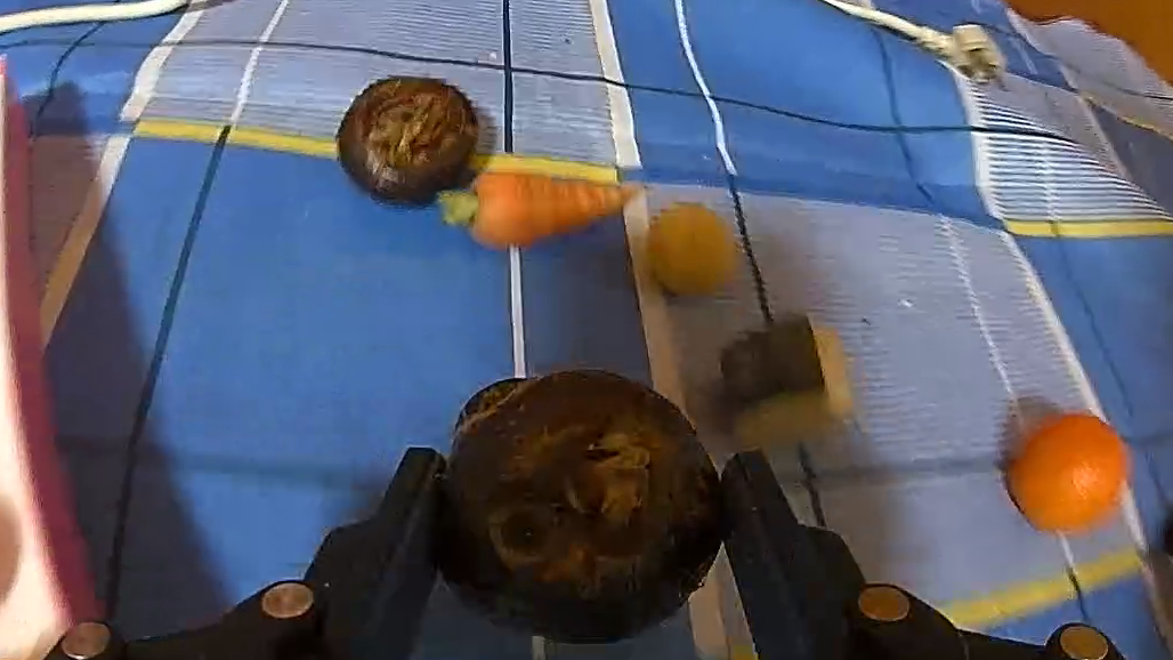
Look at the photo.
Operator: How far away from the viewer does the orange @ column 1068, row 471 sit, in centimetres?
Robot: Approximately 16.3 centimetres.
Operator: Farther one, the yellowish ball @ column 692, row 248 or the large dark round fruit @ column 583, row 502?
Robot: The yellowish ball.
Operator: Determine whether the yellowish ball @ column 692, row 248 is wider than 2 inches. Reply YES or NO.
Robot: NO.
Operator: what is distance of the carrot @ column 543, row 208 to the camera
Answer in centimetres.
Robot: Approximately 19.7 centimetres.
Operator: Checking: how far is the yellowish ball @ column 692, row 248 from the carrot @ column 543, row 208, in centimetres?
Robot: Approximately 4.4 centimetres.
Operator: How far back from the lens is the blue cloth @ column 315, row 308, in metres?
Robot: Approximately 0.177 metres.
